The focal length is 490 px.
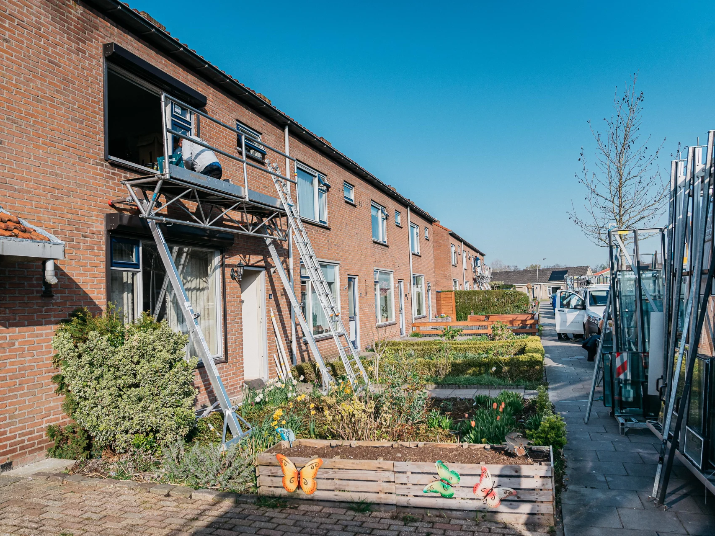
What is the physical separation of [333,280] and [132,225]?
7134 millimetres

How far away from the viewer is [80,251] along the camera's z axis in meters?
6.12

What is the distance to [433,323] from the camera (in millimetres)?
18078

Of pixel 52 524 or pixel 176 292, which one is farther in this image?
pixel 176 292

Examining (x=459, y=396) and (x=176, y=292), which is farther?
(x=459, y=396)

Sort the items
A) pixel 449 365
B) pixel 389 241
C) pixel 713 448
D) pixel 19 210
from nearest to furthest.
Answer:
pixel 713 448 → pixel 19 210 → pixel 449 365 → pixel 389 241

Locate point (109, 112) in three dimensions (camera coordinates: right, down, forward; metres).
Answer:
(-4.52, -2.84, 9.11)

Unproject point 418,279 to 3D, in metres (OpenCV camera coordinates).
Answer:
(2.83, 0.56, 22.95)

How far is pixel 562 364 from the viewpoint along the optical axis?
1257 cm

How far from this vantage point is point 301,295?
11.6 m

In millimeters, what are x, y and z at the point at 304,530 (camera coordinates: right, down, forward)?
(-418, 2088, 3934)

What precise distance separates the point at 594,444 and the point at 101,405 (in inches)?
225

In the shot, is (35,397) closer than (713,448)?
No

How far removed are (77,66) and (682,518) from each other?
8.08 m

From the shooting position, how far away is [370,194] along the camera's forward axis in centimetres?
1699

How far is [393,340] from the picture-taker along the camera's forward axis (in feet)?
46.7

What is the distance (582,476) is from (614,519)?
3.28 ft

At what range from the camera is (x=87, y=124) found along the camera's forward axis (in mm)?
6422

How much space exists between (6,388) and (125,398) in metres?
1.20

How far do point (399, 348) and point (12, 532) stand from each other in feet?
30.2

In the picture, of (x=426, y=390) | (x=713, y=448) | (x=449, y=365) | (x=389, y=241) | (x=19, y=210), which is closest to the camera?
(x=713, y=448)

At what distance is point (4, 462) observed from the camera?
16.9 ft

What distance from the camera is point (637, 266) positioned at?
6.70 meters
